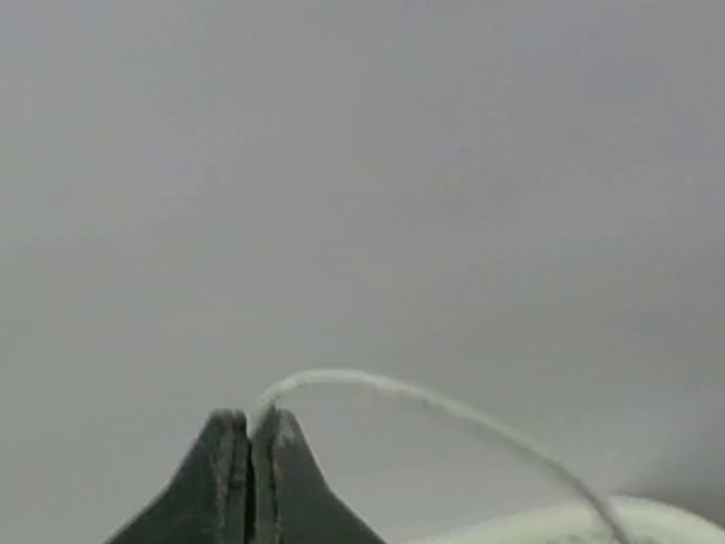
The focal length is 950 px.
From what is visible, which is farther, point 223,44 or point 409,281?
point 409,281

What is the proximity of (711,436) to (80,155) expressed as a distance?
33.4 centimetres

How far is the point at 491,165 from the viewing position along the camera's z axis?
31.5 cm

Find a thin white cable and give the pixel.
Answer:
[479,421]

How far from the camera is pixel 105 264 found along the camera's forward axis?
0.312 m

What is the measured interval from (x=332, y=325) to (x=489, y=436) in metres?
0.115

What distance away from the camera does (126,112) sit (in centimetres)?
27.2

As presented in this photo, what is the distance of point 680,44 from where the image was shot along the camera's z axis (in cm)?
29.5

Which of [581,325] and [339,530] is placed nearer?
[339,530]

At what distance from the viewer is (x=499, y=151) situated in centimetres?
31.2

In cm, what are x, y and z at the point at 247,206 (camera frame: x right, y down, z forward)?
(-3.8, -2.1, 30.7)

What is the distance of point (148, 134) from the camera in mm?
278

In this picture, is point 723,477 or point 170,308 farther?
point 723,477

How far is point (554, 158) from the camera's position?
31.9 centimetres

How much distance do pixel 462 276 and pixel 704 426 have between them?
0.180 m

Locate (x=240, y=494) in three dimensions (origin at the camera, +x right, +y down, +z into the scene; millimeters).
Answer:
(-14, 25, 105)

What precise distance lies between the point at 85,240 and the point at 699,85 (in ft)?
0.656

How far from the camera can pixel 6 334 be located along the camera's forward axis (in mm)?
327
